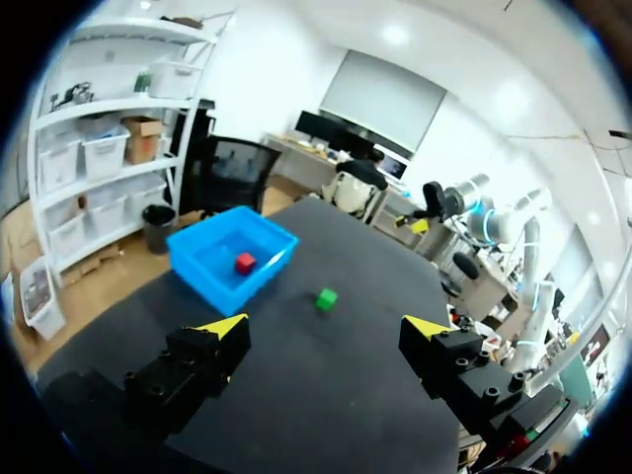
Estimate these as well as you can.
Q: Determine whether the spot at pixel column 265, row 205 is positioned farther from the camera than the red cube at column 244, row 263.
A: yes
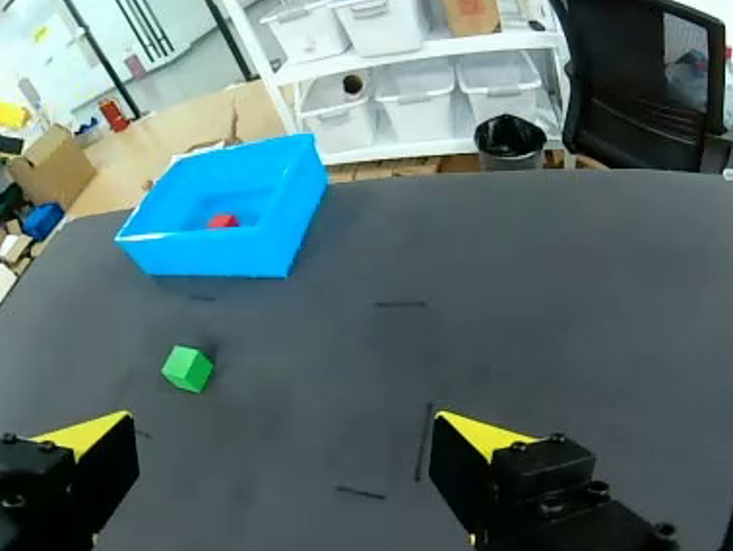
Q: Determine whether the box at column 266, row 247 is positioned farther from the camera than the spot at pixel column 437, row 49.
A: no
